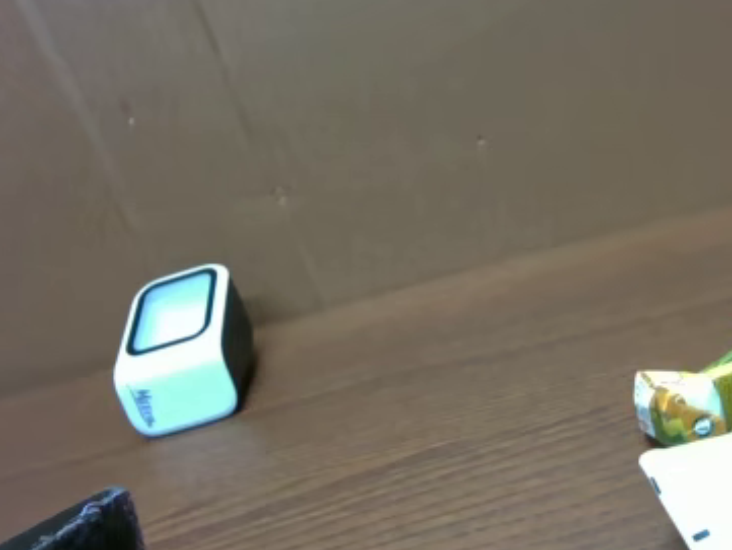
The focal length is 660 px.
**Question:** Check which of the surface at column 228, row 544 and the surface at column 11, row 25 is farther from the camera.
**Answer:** the surface at column 11, row 25

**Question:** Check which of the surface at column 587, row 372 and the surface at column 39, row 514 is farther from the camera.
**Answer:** the surface at column 39, row 514

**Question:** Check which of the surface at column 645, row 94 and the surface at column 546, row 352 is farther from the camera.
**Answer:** the surface at column 645, row 94

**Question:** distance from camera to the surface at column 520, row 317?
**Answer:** approximately 20.0 in

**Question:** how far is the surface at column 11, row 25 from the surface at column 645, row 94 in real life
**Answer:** approximately 21.3 in

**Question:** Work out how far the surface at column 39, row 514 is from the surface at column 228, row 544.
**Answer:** approximately 7.3 in

